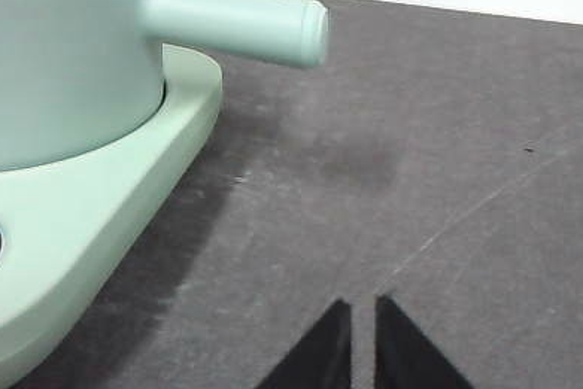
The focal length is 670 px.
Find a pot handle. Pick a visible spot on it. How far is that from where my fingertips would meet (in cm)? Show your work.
Where the fingertips would meet: pixel (366, 321), depth ≈ 12.3 cm
Pot handle: pixel (278, 29), depth ≈ 29.5 cm
Forward = object depth − fingertip depth = 29.5 − 12.3 = 17.2 cm
Right of the fingertips ≈ -3.7 cm
Down from the fingertips ≈ -8.7 cm
Total distance = √(forward² + right² + down²) = √(17.2² + (-3.7)² + (-8.7)²) = 19.6 cm
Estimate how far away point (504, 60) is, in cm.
59.6
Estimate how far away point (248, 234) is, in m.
0.350
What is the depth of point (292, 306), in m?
0.307
